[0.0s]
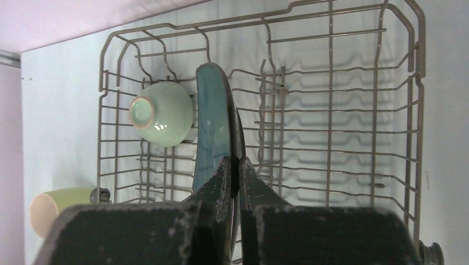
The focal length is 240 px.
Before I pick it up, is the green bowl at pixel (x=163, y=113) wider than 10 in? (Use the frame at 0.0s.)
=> No.
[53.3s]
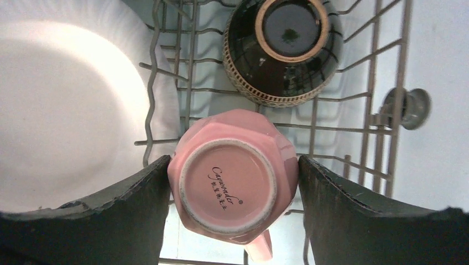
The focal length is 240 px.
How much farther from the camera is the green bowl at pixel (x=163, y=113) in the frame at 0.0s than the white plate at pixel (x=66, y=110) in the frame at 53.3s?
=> 8.8 in.
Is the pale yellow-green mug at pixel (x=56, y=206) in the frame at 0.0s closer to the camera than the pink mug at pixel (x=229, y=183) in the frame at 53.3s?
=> No.
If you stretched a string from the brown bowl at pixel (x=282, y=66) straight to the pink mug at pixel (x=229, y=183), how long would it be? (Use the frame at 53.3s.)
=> 4.2 in.
